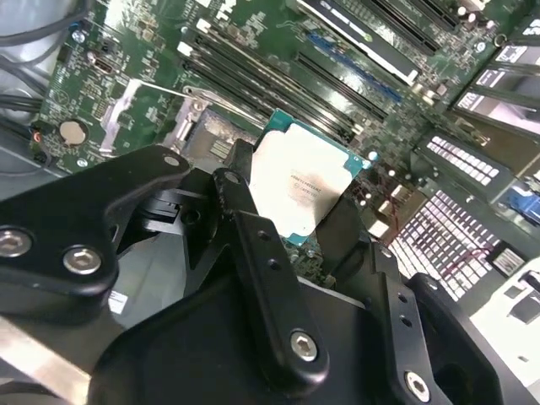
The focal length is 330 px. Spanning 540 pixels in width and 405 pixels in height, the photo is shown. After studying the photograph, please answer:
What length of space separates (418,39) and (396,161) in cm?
10.1

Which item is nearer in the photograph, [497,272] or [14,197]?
[14,197]

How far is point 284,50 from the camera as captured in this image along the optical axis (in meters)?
0.260

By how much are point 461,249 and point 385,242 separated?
0.264 ft

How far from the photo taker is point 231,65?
0.855 ft

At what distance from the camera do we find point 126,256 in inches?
10.29

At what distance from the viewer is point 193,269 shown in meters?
0.102

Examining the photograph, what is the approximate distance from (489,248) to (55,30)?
312 mm

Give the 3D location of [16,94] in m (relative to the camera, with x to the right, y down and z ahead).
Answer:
(-0.216, -0.091, 0.283)

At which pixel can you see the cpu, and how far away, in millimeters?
(299,185), 146 millimeters

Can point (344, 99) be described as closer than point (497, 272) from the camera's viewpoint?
No

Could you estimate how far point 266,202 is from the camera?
14.9 centimetres

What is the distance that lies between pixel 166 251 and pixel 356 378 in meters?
0.248

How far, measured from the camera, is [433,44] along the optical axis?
0.253m

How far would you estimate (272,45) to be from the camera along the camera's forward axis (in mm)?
258

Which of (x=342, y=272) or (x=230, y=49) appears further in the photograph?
(x=230, y=49)

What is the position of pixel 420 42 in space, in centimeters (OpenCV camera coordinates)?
(11.7, -12.2, 25.5)

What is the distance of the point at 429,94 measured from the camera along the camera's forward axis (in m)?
0.217
